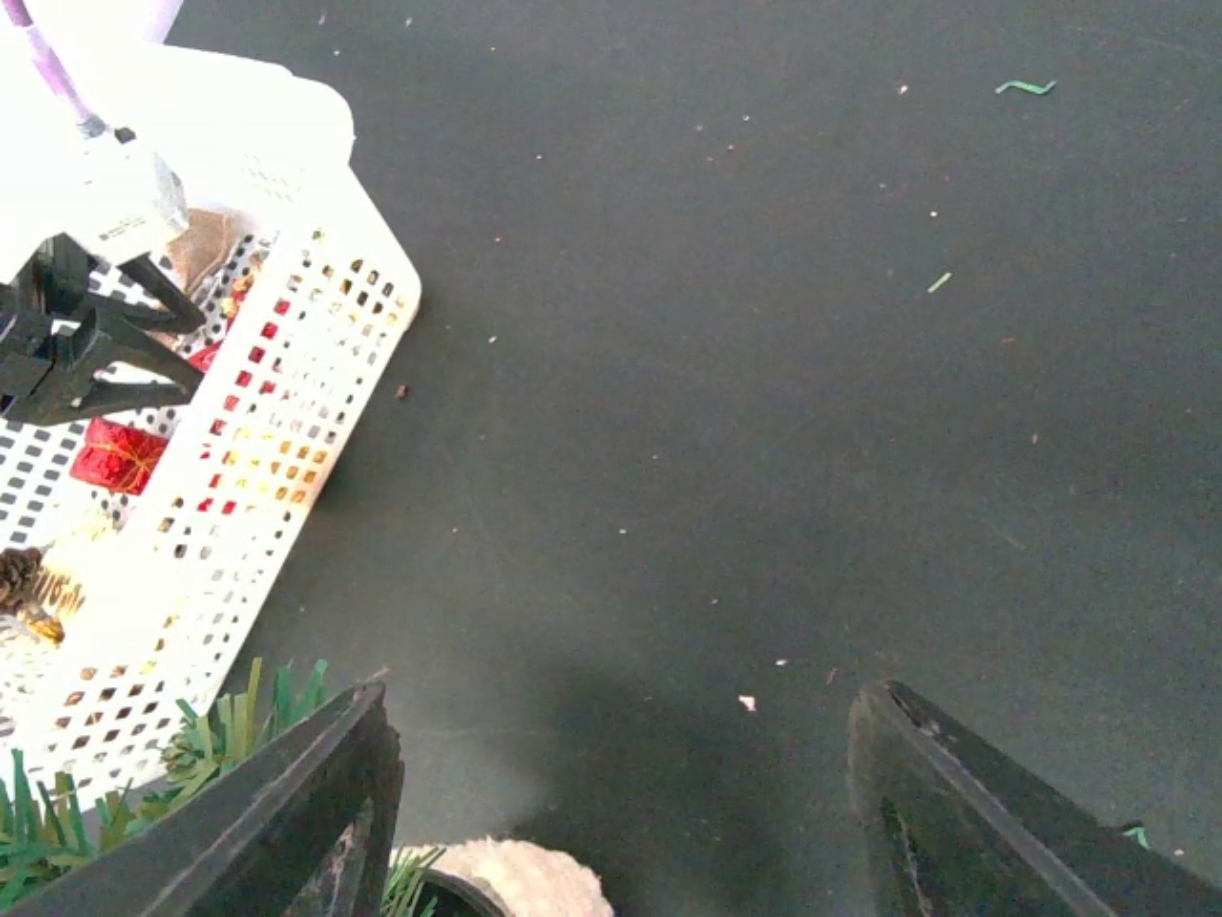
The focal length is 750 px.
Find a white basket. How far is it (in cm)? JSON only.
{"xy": [167, 593], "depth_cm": 29.3}
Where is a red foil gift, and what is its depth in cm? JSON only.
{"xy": [117, 459], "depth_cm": 40.4}
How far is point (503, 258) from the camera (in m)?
0.36
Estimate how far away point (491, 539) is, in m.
0.32
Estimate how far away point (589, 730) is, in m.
0.28
